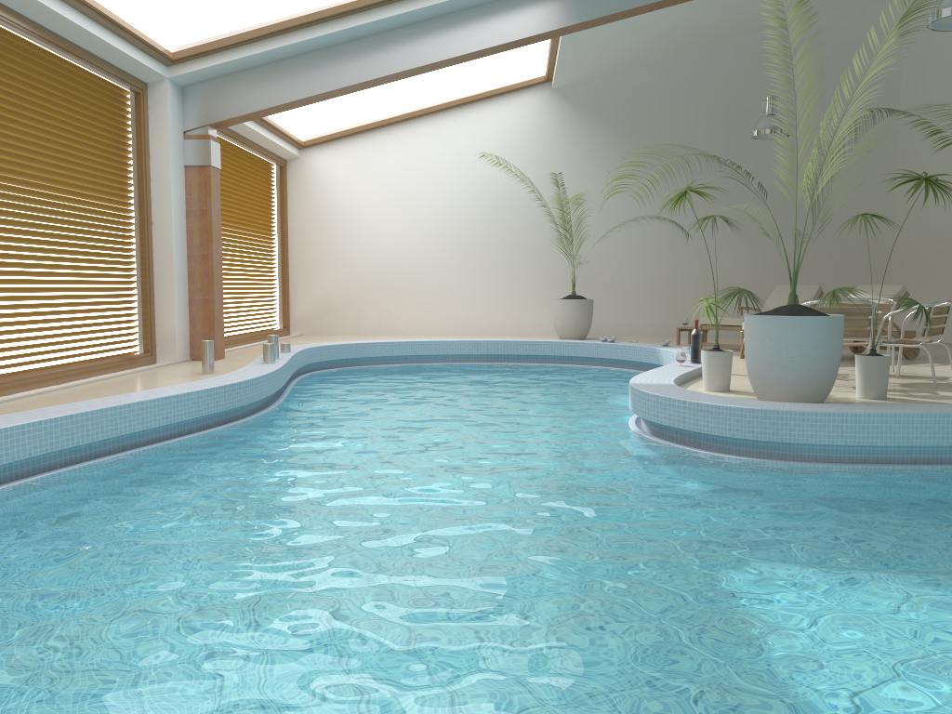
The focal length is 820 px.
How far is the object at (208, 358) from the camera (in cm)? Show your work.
Endpoints: (207, 339), (208, 373)
Physical span ≈ 33.1 cm
Span in the image = sqrt((208 - 207)^2 + (373 - 339)^2) = 34 px
Distance from the camera = focal length * physical span / span in the image = 820 * 33.1 / 34 = 798.3 cm
